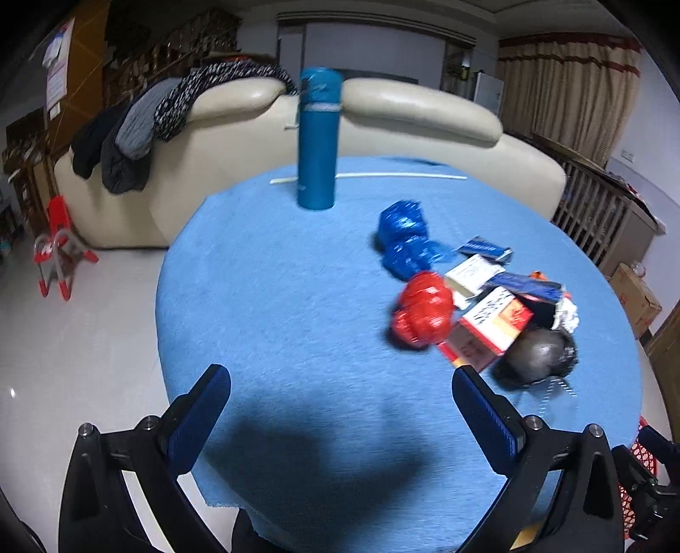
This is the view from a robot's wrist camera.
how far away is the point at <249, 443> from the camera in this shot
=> Around 15.2 centimetres.
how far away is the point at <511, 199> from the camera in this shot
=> Around 62.8 centimetres.
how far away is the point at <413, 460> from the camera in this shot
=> Around 15.3 centimetres.
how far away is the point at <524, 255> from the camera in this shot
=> Around 38.3 centimetres.
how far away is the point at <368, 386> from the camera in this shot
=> Around 19.8 centimetres.
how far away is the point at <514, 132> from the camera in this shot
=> Around 273.3 centimetres.
